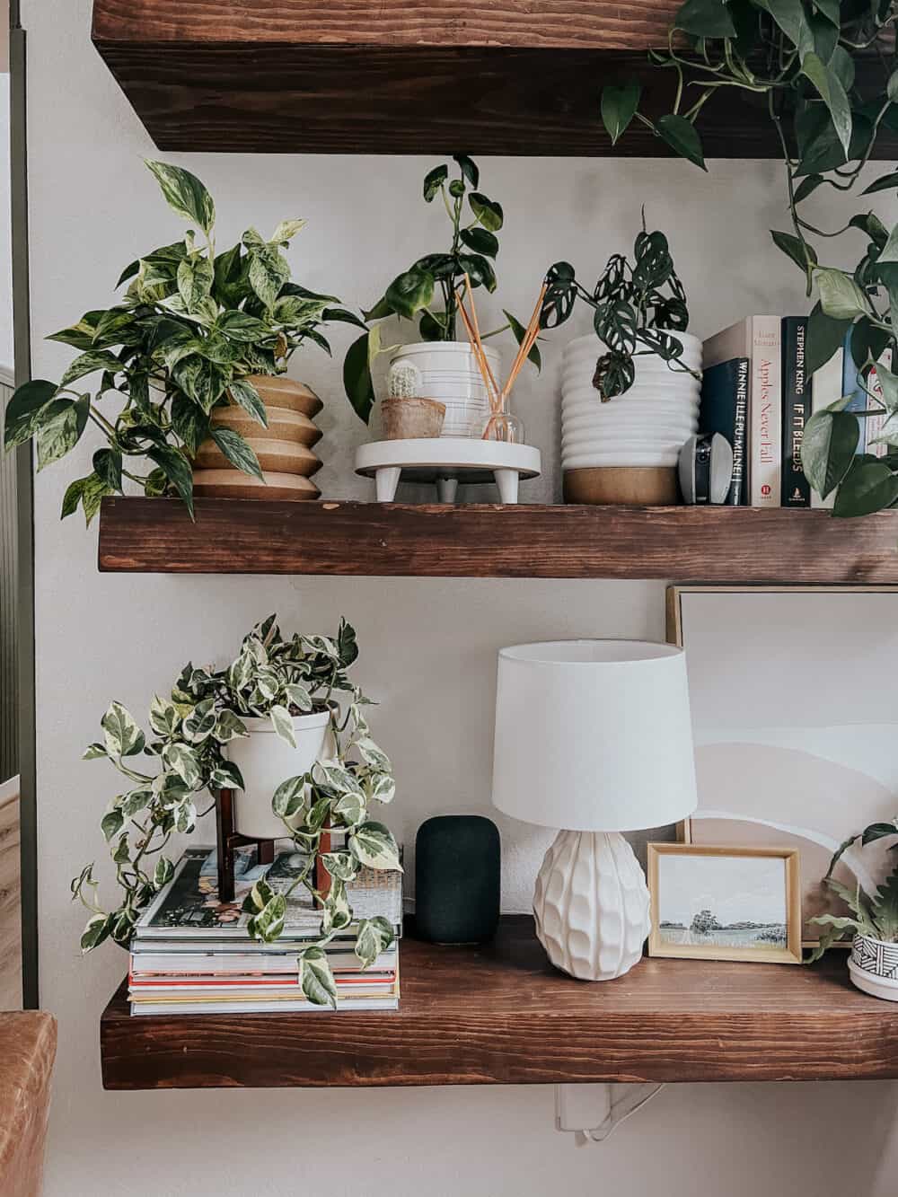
Prompt: From this vantage point, how far off is the ribbed white planter near <627, 418> in centimeters? Roughly is fine.
Response: 183 cm

Prompt: Give the depth of the white pedestal stand relative to the camera. In centimeters, please. Roughly is fine.
Response: 179 cm

Prompt: Figure out the depth difference between the surface at <372, 260> and the closer white table lamp near <593, 784>
In centimeters, please. Roughly is fine.
Response: 26 cm

Prompt: How far from the camera would you say the reed diffuser sticks is in centimeters? Roughly is fine.
Response: 183 cm

Prompt: I want to know how far the surface at <497, 110> is from the camera. In centimeters, please. Roughly is fine.
Response: 187 cm

Prompt: Looking at this photo, what's the depth of the surface at <13, 310> in centimeters? Roughly is fine.
Response: 198 cm

Prompt: How far off is the white pedestal stand near <447, 466> from the reed diffuser sticks near <484, 364> in centimeters? Roughly is fine.
Response: 15 cm

